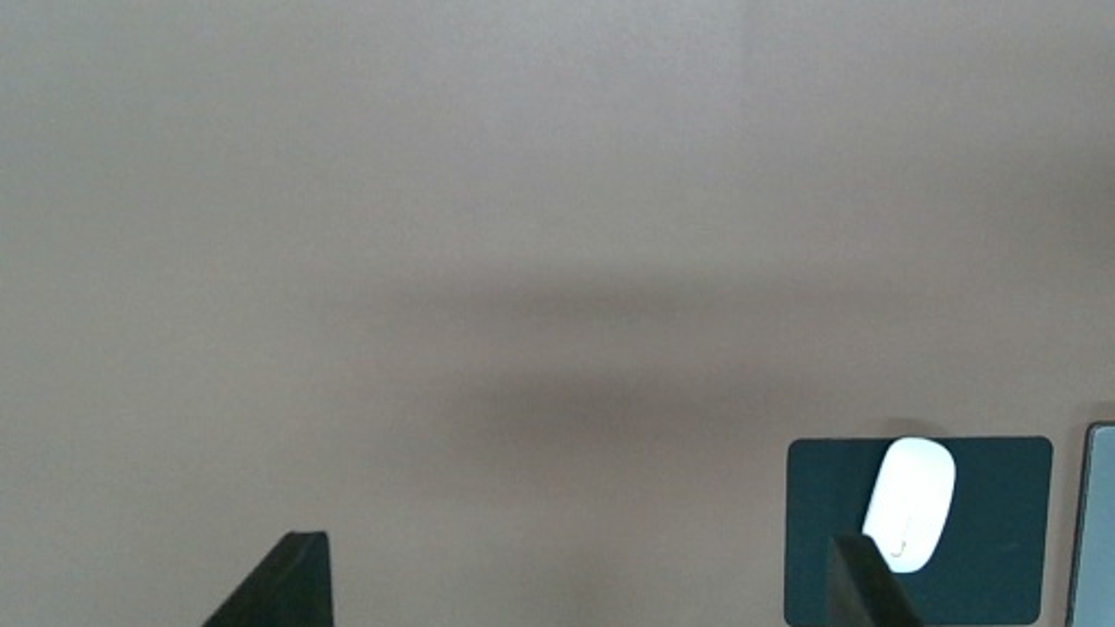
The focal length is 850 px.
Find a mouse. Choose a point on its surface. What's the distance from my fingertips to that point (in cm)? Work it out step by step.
Where the fingertips would meet: pixel (581, 552), depth ≈ 16.4 cm
Mouse: pixel (911, 501), depth ≈ 65.0 cm
Ahead = object depth − fingertip depth = 65.0 − 16.4 = 48.6 cm
Right of the fingertips ≈ 22.5 cm
Down from the fingertips ≈ 14.5 cm
Distance = √(ahead² + right² + down²) = √(48.6² + 22.5² + 14.5²) = 55.5 cm
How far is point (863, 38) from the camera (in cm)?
60.4
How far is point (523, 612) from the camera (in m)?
0.690
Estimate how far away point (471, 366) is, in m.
0.652
